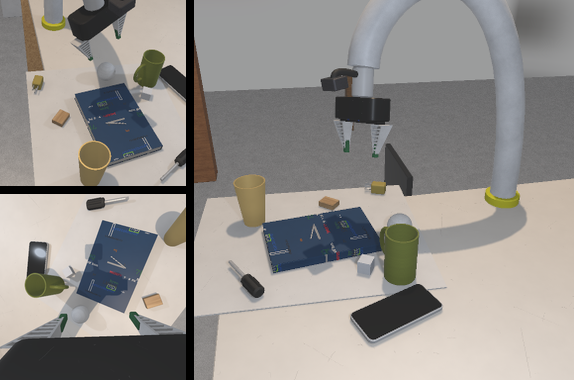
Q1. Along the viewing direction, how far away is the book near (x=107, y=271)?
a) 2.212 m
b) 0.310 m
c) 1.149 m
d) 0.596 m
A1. b)

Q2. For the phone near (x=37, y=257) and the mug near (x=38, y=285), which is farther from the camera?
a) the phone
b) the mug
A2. a)

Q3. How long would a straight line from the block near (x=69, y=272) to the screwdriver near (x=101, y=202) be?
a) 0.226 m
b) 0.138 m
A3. a)

